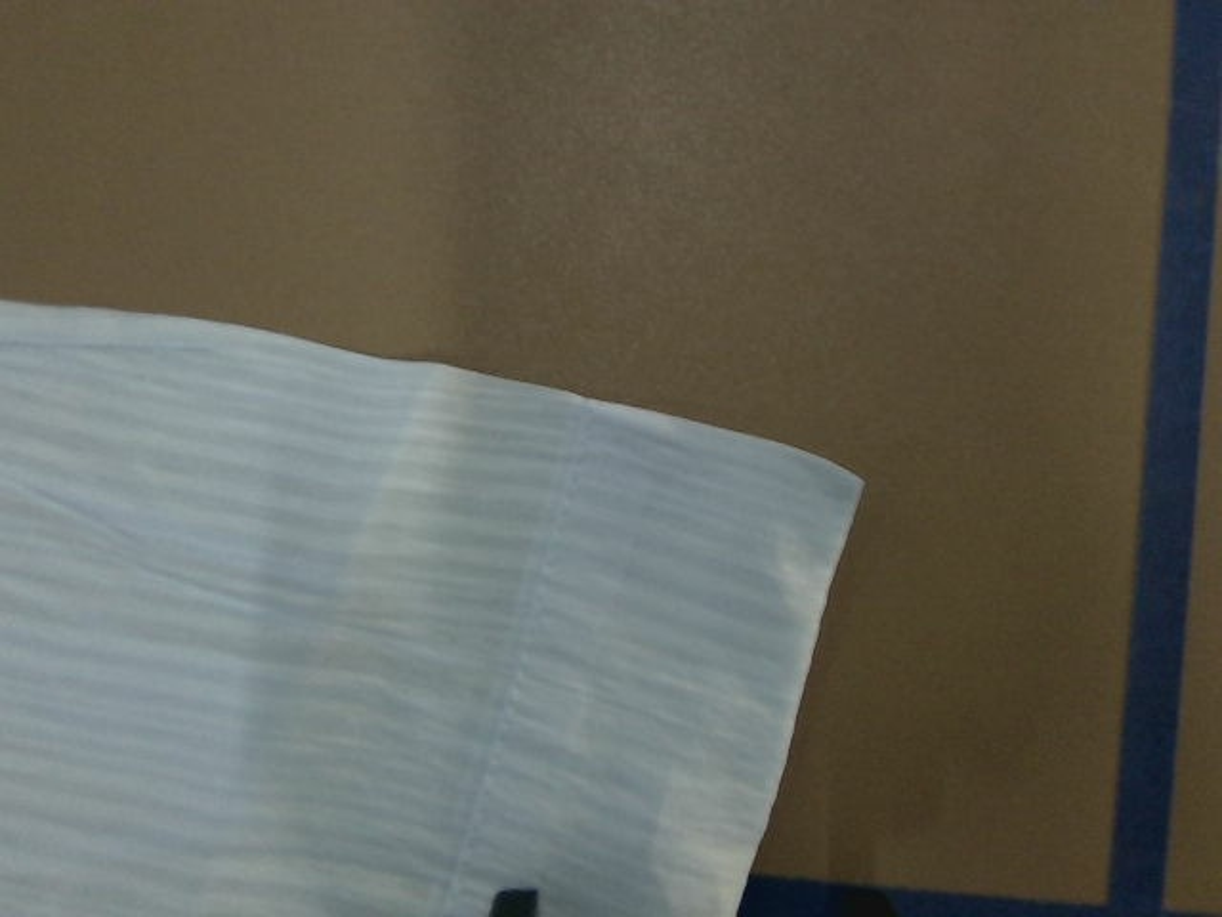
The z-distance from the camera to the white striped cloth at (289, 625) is 155 millimeters.
